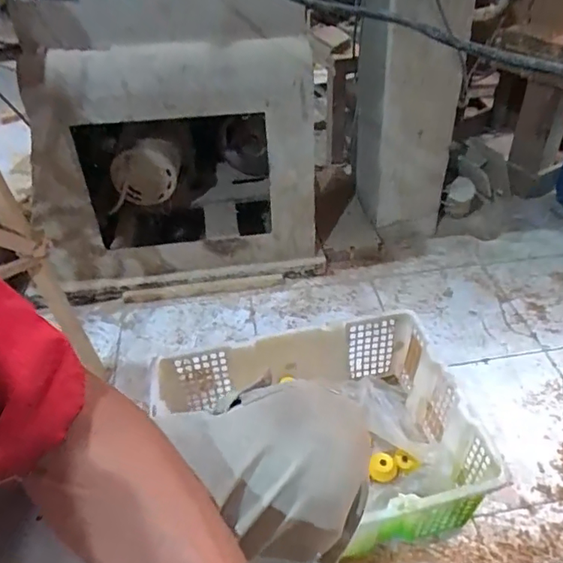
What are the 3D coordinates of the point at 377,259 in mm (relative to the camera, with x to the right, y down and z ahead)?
(261, -61, 1370)

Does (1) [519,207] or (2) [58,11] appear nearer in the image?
(2) [58,11]

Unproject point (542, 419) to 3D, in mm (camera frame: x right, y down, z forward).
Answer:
(488, 257, 935)

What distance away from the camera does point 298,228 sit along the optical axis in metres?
1.239

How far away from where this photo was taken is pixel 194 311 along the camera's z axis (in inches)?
47.96

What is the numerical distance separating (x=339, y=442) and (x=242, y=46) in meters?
0.958

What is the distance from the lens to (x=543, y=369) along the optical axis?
1.012m

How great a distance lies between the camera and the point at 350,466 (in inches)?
13.16

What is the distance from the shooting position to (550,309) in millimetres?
1138

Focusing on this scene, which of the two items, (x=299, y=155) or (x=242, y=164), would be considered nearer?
(x=299, y=155)

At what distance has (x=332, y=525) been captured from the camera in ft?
1.095

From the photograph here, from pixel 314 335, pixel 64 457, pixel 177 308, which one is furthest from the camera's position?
pixel 177 308

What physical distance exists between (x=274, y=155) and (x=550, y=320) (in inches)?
28.35

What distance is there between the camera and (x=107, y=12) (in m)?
1.020

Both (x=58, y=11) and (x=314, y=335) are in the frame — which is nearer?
(x=314, y=335)

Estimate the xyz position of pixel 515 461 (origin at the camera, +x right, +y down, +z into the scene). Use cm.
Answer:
(40.5, 31.1, 86.9)

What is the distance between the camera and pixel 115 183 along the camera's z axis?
1140 mm

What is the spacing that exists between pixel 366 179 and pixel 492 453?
2.947 ft

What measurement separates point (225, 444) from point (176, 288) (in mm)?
941

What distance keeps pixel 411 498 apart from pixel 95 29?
102.4 cm

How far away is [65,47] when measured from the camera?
1021 mm

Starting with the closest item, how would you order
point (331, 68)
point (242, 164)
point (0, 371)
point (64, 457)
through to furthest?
point (0, 371), point (64, 457), point (242, 164), point (331, 68)

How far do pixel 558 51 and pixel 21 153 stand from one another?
5.764ft
